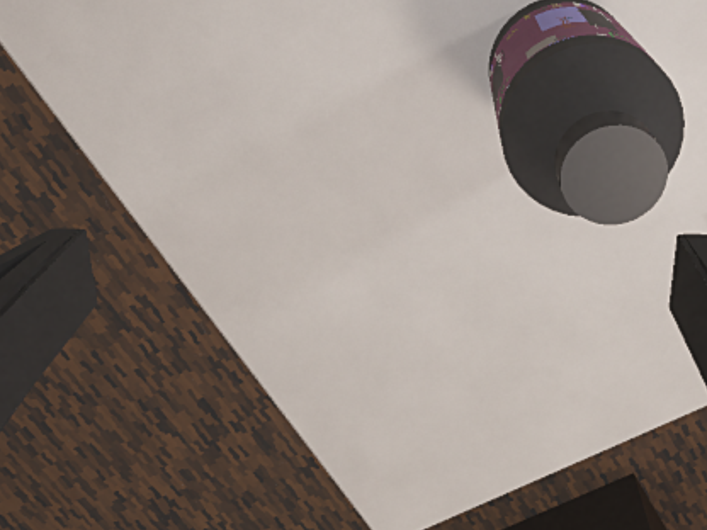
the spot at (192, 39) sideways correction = Left by 9.3 cm
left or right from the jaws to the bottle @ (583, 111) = Right
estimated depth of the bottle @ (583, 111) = 24.4 cm
